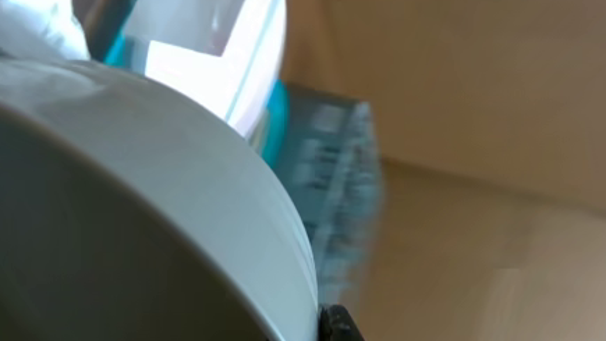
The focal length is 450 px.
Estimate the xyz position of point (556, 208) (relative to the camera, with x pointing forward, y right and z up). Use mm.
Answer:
(1135, 649, -96)

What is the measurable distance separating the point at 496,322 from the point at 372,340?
0.309m

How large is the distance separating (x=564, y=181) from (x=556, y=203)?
205 mm

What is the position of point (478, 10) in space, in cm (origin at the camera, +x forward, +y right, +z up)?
(55.5, 22.0, 20.1)

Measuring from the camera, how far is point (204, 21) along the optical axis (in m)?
0.240

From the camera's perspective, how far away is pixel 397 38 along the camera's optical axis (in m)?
0.668

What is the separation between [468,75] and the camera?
700mm

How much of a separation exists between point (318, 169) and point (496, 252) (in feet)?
2.579

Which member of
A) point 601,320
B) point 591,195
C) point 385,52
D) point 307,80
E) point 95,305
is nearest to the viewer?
point 95,305

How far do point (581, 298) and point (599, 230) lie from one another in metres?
0.177

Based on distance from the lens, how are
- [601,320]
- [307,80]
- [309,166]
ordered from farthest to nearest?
1. [601,320]
2. [307,80]
3. [309,166]

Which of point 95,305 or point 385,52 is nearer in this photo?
point 95,305

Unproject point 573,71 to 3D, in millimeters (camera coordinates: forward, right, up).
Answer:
(603, 370, 136)

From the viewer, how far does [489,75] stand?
0.681m

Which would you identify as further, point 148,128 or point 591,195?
point 591,195

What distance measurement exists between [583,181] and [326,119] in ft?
2.217

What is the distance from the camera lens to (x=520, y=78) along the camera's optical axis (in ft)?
2.160

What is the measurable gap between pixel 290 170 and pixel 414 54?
0.988ft

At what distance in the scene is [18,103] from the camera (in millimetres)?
63

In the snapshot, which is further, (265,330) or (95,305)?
(95,305)

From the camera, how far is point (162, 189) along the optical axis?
64 millimetres

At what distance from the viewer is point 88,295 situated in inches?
5.34

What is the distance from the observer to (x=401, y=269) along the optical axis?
3.817 ft
